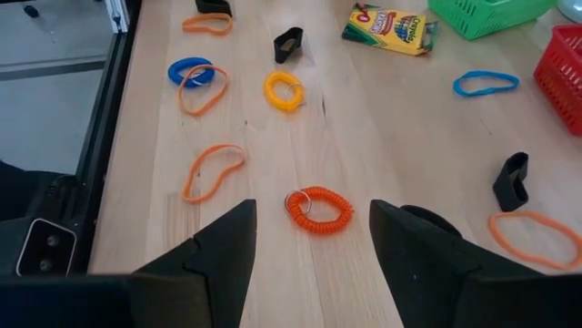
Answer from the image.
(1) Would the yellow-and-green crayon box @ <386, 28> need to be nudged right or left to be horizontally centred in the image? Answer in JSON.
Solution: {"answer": "left"}
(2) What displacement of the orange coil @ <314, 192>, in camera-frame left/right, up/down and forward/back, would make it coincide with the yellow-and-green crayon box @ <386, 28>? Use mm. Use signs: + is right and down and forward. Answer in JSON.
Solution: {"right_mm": 104, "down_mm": -201, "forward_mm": 110}
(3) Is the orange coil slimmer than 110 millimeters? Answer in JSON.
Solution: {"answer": true}
